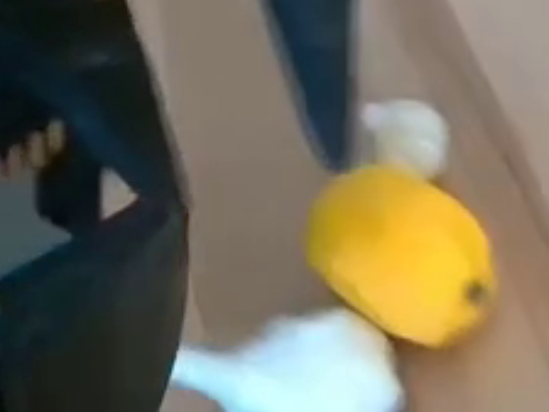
The lemon should sit in the middle of the final image. Trimming is not allowed, only adding canvas: which side, right or left? Return JSON. -> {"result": "right"}
Is a small rightward camera yaw a good way to centre the lemon? Return JSON. -> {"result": "yes"}
